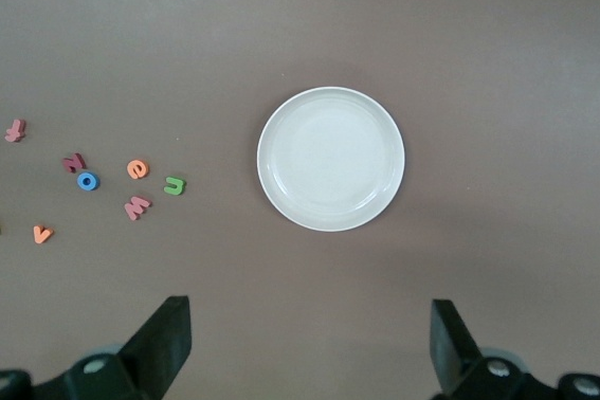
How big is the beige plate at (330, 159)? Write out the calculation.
Actual size: about 20.1 cm
Edge pixels: (256, 159), (405, 159)
Size in the image = 405 - 256 = 149 px
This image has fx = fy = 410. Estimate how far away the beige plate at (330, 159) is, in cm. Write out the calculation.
Distance from the camera = focal length * actual size / size in the image = 410 * 20.1 / 149 = 55.3 cm
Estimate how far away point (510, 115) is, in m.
0.573
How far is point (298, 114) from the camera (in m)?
0.554
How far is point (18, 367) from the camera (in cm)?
62.2
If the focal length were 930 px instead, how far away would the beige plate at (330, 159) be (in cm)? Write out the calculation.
Distance from the camera = focal length * actual size / size in the image = 930 * 20.1 / 149 = 125.5 cm
